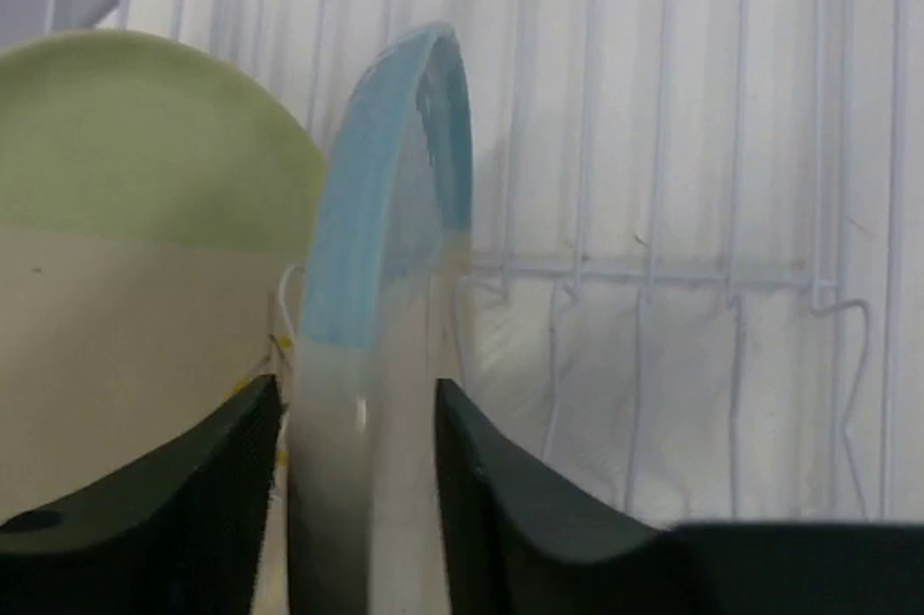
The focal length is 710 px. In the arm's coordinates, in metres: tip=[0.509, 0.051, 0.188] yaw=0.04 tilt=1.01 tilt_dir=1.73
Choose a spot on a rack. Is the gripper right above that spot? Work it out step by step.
Rack: at (675, 233)
Spot straight below the gripper: (352, 394)
Error right in the image ≈ 0.099 m
Error up in the image ≈ 0.070 m
Image right, in the arm's axes = (cos(yaw), sin(yaw)) = (cos(0.04), sin(0.04)) = (0.999, 0.040)
Image up, in the arm's axes = (-sin(yaw), cos(yaw)) = (-0.040, 0.999)
Move = error right · image right + error up · image up = 0.099 · (0.999, 0.040) + 0.070 · (-0.040, 0.999) = (0.096, 0.074) m
New position = tip + move = (0.509, 0.051) + (0.096, 0.074) = (0.605, 0.125) m
Distance to move = √(0.096² + 0.074²) = 0.121 m
Lined up (within 0.02 m)? 0.121 ≥ 0.02, so no
